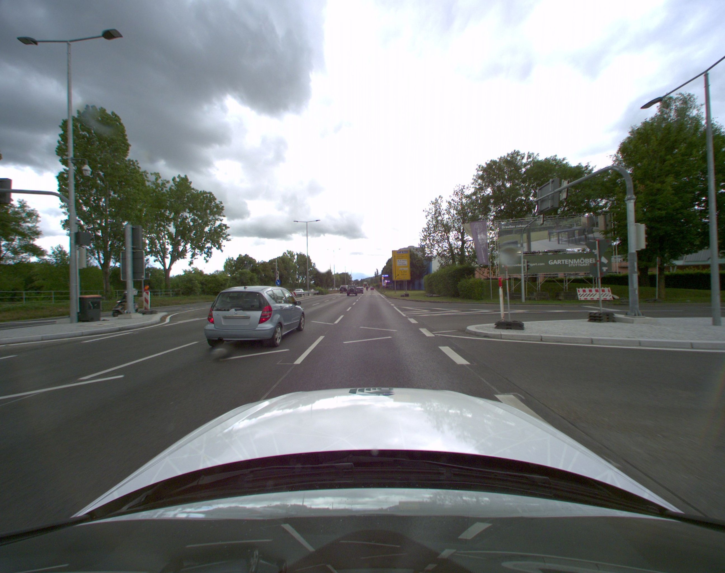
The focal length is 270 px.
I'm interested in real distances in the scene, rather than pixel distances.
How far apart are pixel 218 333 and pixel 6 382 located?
3.24 metres

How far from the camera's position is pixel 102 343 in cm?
773

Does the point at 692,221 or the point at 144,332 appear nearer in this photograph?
the point at 144,332

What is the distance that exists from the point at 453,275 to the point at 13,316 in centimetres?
3521

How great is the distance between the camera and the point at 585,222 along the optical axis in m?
21.5

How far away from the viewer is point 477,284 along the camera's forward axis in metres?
23.6

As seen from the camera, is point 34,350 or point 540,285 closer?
point 34,350

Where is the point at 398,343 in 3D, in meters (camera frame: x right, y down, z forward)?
(0.85, 1.59, 7.43)

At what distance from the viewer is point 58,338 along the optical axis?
8.24 m

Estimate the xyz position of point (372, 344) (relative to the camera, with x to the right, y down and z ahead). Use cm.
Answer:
(13, 160, 737)

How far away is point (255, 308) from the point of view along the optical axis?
601 centimetres

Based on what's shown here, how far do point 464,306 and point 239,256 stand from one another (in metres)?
66.8

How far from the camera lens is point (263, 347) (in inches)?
240

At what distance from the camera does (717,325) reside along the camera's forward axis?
8.60 m

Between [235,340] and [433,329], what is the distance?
6559 mm

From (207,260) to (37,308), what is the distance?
907 inches

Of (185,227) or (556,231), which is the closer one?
(556,231)

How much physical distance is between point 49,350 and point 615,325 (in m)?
16.4

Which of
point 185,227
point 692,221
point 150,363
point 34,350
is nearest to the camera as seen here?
point 150,363

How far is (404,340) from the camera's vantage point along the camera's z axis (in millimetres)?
7899

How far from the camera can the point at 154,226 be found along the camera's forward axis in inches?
1576

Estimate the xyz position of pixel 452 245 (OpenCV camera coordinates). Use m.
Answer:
(12.54, -5.69, 39.96)

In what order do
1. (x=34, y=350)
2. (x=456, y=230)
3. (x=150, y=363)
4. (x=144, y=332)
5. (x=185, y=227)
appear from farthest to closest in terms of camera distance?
(x=185, y=227) → (x=456, y=230) → (x=144, y=332) → (x=34, y=350) → (x=150, y=363)
